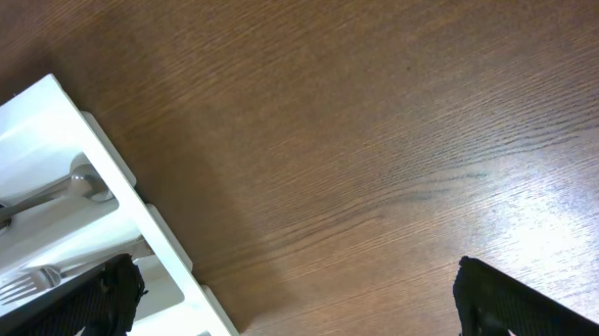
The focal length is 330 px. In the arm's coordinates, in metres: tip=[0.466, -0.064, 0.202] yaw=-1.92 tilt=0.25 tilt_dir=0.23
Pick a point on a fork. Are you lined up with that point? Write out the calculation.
Fork: at (45, 276)
Spot straight below the gripper: (328, 139)
Offset right in the image ≈ -0.294 m
Offset up in the image ≈ -0.152 m
Image right, in the arm's axes = (cos(yaw), sin(yaw)) = (cos(-1.92), sin(-1.92)) = (-0.342, -0.940)
Image up, in the arm's axes = (-sin(yaw), cos(yaw)) = (0.940, -0.342)
Move = offset right × image right + offset up × image up = -0.294 × (-0.342, -0.940) + (-0.152) × (0.940, -0.342) = (-0.042, 0.328) m
New position = tip + move = (0.466, -0.064) + (-0.042, 0.328) = (0.424, 0.264) m
Distance to move = √((-0.042)² + 0.328²) = 0.331 m
Lined up (within 0.02 m)? 0.331 ≥ 0.02, so no
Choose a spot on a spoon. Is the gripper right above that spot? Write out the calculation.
Spoon: at (84, 184)
Spot straight below the gripper: (328, 139)
Offset right in the image ≈ -0.234 m
Offset up in the image ≈ -0.047 m
Image right, in the arm's axes = (cos(yaw), sin(yaw)) = (cos(-1.92), sin(-1.92)) = (-0.342, -0.940)
Image up, in the arm's axes = (-sin(yaw), cos(yaw)) = (0.940, -0.342)
Move = offset right × image right + offset up × image up = -0.234 × (-0.342, -0.940) + (-0.047) × (0.940, -0.342) = (0.036, 0.236) m
New position = tip + move = (0.466, -0.064) + (0.036, 0.236) = (0.502, 0.172) m
Distance to move = √(0.036² + 0.236²) = 0.239 m
Lined up (within 0.02 m)? 0.239 ≥ 0.02, so no
